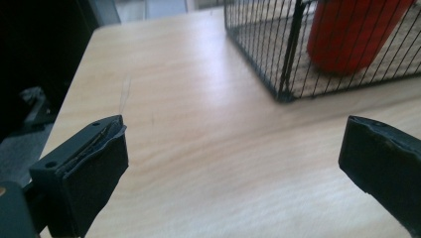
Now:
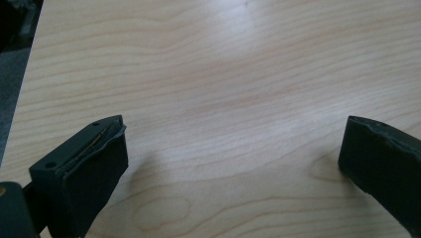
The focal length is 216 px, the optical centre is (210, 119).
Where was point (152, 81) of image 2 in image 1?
[119, 224]
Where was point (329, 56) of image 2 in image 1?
[264, 198]
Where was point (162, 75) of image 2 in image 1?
[128, 218]
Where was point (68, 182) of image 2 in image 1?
on the gripper
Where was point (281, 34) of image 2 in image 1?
[228, 177]
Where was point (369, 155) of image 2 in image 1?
on the gripper
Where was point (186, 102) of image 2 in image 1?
out of view
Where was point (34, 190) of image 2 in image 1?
on the gripper
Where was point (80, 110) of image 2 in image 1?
out of view
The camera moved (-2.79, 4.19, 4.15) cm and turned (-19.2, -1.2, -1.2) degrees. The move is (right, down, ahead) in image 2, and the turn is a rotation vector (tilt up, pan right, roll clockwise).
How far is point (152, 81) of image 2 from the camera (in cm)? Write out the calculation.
In image 1: (119, 224)
Lens distortion: small
With the camera's turn undone = (119, 224) rotated by (19.2, 1.2, 1.2) degrees = (131, 142)
Parallax in y = 142 - 81 = 61 px
Pixels from centre = 142 - 119 = 23 px
Depth = (focal length * move down - pixels from centre * move ahead) / parallax = (216 * 4.19 - 23 * 4.15) / 61 = (905.04 - 95.45) / 61 = 809.59 / 61 = 13.3 cm
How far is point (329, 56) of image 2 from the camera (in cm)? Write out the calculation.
In image 1: (264, 198)
Lens distortion: small
With the camera's turn undone = (264, 198) rotated by (19.2, 1.2, 1.2) degrees = (265, 124)
Parallax in y = 124 - 56 = 68 px
Pixels from centre = 124 - 119 = 5 px
Depth = (focal length * move down - pixels from centre * move ahead) / parallax = (216 * 4.19 - 5 * 4.15) / 68 = (905.04 - 20.75) / 68 = 884.29 / 68 = 13.0 cm
